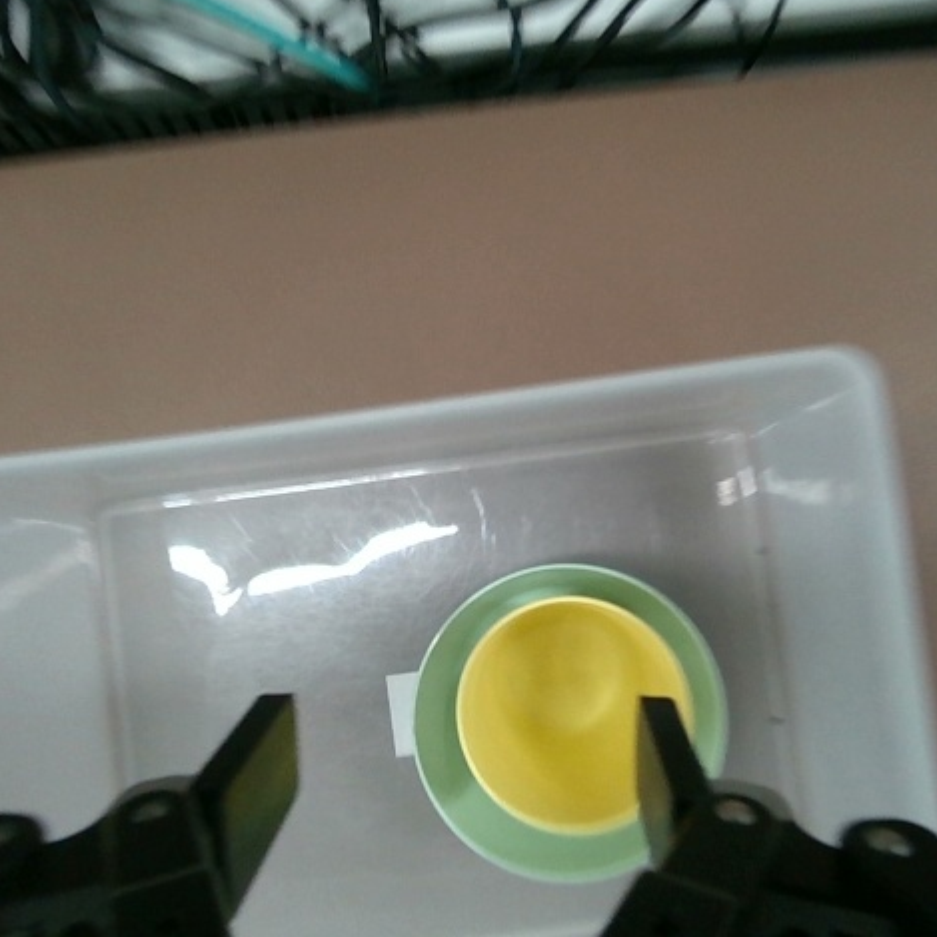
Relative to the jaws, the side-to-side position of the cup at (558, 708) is 29 mm right.
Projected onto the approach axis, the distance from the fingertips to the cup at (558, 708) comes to 165 mm.
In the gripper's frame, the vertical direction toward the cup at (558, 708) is down.
